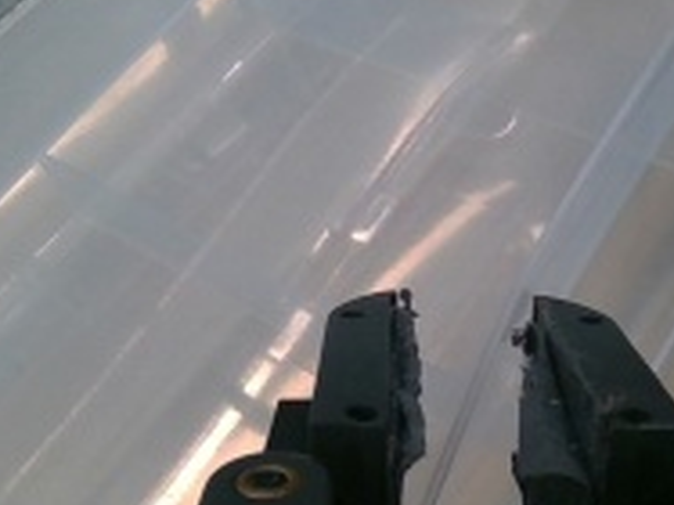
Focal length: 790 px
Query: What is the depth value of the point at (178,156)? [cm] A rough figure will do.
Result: approximately 36 cm
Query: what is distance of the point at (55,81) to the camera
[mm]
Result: approximately 390 mm
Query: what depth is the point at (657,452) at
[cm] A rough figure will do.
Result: approximately 7 cm
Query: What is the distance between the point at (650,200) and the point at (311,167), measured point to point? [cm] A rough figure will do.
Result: approximately 14 cm
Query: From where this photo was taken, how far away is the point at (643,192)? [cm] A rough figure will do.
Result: approximately 31 cm
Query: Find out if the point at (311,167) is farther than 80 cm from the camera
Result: no
